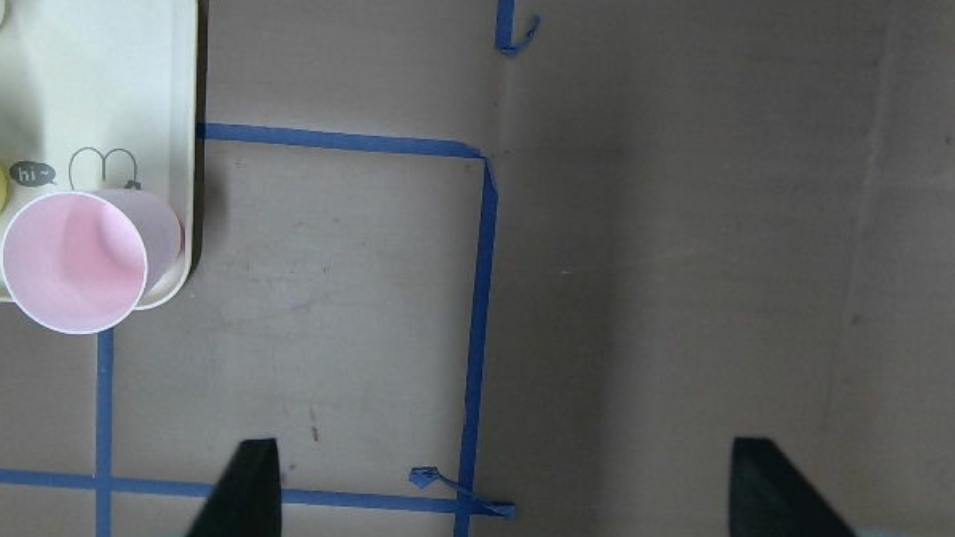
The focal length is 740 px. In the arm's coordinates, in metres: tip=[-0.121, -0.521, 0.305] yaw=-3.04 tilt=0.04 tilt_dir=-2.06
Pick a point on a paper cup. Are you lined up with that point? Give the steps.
Paper cup: pixel (83, 254)
Spot straight below the gripper: (468, 236)
Gap right in the image ≈ -0.232 m
Gap up in the image ≈ -0.001 m
Image right, in the arm's axes = (cos(yaw), sin(yaw)) = (cos(-3.04), sin(-3.04)) = (-0.995, -0.101)
Image up, in the arm's axes = (-sin(yaw), cos(yaw)) = (0.101, -0.995)
Move = gap right · image right + gap up · image up = -0.232 · (-0.995, -0.101) + (-0.001) · (0.101, -0.995) = (0.231, 0.024) m
Goal = tip + move = (-0.121, -0.521) + (0.231, 0.024) = (0.110, -0.497) m
Distance to move = √(0.231² + 0.024²) = 0.232 m
Lined up (within 0.02 m)? 0.232 ≥ 0.02, so no
